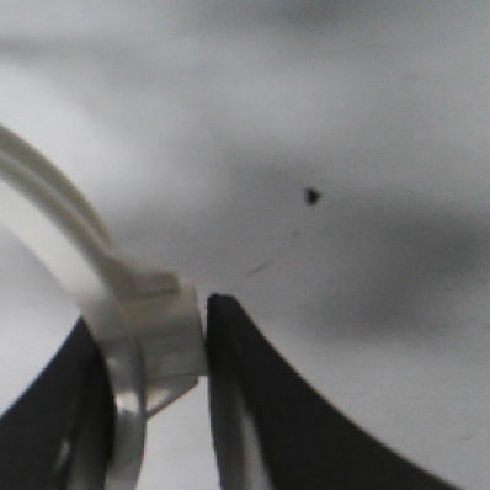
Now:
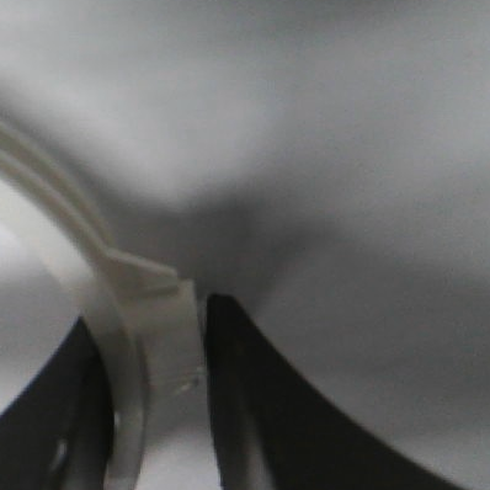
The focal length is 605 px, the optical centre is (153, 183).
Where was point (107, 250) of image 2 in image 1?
moved
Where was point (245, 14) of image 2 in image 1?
out of view
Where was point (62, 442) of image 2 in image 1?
on the gripper
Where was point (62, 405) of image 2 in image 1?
on the gripper
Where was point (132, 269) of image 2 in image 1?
moved
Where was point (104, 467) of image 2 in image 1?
on the gripper
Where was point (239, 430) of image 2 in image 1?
on the gripper
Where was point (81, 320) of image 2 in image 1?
on the gripper
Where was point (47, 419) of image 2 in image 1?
on the gripper
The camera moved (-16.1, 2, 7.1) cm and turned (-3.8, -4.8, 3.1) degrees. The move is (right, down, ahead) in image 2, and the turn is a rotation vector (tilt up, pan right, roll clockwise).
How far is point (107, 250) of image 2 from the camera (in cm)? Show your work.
Match in image 1: it moved, so can't triangulate
Estimated depth ≈ 10.6 cm
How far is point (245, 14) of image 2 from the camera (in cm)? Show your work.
Match in image 1: out of view, so can't triangulate
Estimated depth ≈ 10.7 cm
